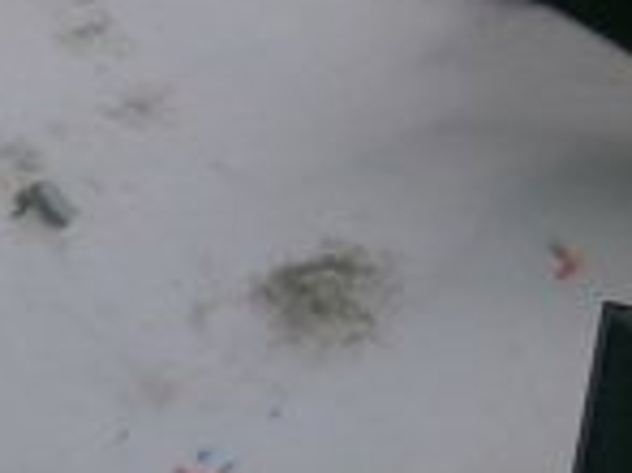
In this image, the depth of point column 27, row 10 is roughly 26.7 centimetres.
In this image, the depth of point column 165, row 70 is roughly 25.2 centimetres.
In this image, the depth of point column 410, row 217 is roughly 22.1 centimetres.
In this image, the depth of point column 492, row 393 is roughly 18.6 centimetres.
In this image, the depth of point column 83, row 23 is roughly 26.5 centimetres.
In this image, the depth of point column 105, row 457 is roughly 16.2 centimetres.
